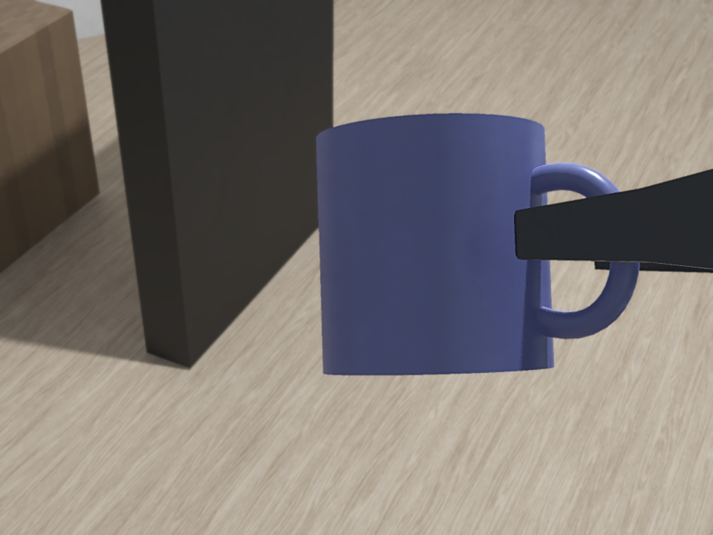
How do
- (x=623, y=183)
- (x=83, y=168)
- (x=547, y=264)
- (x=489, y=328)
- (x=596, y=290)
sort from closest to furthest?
1. (x=489, y=328)
2. (x=547, y=264)
3. (x=596, y=290)
4. (x=83, y=168)
5. (x=623, y=183)

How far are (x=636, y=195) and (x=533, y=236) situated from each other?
3.6 cm

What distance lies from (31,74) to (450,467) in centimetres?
89.7

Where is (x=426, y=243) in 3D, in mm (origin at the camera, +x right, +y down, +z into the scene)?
(24, -8, 381)

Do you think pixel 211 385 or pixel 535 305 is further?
pixel 211 385

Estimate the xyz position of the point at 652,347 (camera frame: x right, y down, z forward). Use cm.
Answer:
(45.4, 12.2, 169.5)

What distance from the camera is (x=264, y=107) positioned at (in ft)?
5.31

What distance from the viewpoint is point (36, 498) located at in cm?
143.7

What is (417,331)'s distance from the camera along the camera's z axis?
380 mm

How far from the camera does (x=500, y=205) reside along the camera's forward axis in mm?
387

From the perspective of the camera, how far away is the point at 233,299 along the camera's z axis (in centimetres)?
170.2

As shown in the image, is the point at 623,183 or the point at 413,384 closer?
the point at 413,384

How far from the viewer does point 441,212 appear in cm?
38.1

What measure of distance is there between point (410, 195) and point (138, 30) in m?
1.01

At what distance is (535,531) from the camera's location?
1406 mm

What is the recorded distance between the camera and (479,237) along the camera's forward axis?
15.06 inches

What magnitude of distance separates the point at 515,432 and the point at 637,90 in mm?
1088

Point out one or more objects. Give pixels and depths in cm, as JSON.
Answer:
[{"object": "mug", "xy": [444, 247], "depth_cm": 38.1}]
